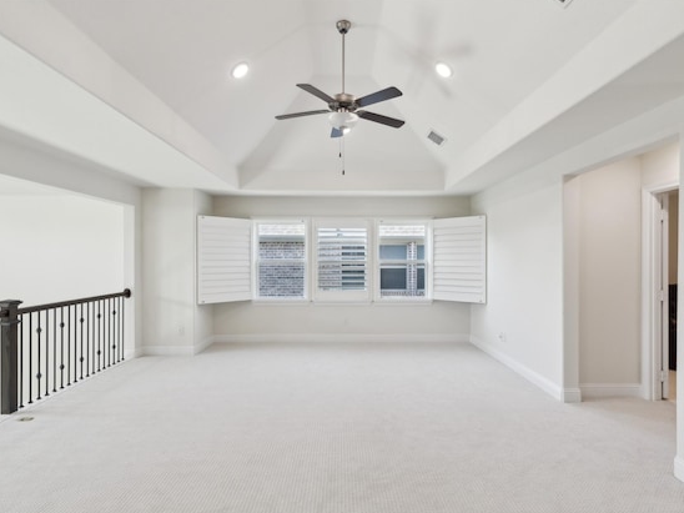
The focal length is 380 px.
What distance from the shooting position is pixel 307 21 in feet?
11.4

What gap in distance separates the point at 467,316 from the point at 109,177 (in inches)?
220

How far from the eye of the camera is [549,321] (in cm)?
399

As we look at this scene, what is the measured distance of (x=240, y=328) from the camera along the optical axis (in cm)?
634

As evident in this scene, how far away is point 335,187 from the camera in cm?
568

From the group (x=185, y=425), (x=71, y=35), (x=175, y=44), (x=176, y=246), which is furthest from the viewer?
(x=176, y=246)

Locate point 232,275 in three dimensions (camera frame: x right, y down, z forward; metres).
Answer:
(-1.72, 0.30, 6.02)

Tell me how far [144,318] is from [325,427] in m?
3.67

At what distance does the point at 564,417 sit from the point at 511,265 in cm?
204

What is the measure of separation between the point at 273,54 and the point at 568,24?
2417 mm

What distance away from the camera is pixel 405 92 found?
4239mm

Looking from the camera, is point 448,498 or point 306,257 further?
point 306,257

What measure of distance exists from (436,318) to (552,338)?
2.48m

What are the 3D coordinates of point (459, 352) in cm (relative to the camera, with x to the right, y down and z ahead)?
(175, 143, 564)

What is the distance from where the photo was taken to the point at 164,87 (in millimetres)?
3063

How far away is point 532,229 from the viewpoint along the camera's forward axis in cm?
438

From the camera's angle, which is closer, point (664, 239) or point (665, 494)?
point (665, 494)

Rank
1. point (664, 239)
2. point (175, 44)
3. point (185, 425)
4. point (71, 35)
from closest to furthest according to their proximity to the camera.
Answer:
point (71, 35) < point (175, 44) < point (185, 425) < point (664, 239)

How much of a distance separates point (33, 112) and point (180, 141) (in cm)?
112

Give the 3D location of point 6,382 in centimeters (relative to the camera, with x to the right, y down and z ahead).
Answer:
(-305, 115, 349)

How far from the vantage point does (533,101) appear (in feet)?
9.78

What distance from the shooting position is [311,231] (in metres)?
6.37

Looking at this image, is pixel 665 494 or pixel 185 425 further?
pixel 185 425
